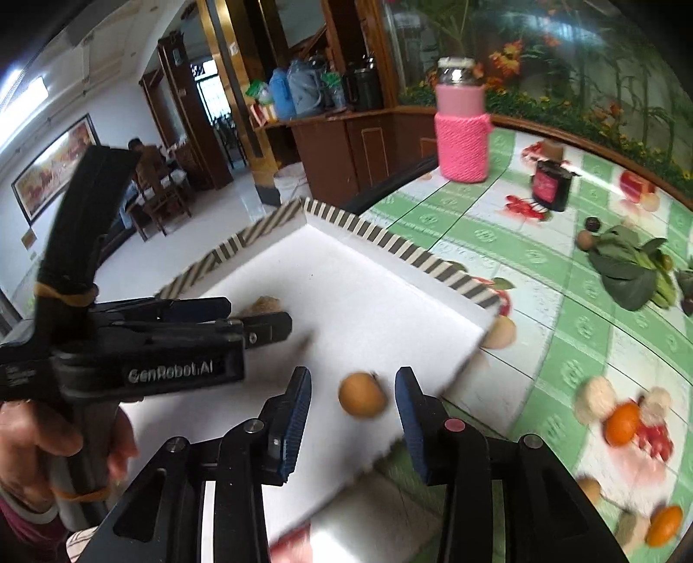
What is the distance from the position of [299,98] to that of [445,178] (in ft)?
4.109

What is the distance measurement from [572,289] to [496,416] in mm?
147

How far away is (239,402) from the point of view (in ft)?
0.557

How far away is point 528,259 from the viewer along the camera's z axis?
215mm

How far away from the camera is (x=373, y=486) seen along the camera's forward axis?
0.127 m

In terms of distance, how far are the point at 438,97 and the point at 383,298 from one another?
297 mm

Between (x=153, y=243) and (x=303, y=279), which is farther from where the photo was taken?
(x=153, y=243)

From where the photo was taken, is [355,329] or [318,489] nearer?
[318,489]

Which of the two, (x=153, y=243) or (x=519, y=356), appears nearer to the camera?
(x=519, y=356)

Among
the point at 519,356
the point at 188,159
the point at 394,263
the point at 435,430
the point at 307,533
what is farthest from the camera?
the point at 188,159

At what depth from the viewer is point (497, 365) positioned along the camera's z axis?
16.0 cm

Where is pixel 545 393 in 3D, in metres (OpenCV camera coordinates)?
(0.132, 0.057, 0.137)

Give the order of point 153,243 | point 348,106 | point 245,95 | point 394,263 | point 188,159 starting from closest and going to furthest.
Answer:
point 394,263 < point 348,106 < point 245,95 < point 153,243 < point 188,159

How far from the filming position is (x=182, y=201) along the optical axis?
2.538 m

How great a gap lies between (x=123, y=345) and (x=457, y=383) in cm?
17.8

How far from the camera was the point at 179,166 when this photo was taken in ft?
8.836

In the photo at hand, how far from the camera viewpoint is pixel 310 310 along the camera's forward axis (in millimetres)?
213

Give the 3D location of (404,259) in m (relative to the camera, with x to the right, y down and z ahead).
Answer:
(0.044, -0.039, 0.206)

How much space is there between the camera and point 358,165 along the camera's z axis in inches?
50.15

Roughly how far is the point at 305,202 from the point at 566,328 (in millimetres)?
277

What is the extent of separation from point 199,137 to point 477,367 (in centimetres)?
373.9

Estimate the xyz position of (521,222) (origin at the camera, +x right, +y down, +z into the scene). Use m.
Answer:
(0.203, -0.100, 0.254)

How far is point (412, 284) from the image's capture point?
0.691ft
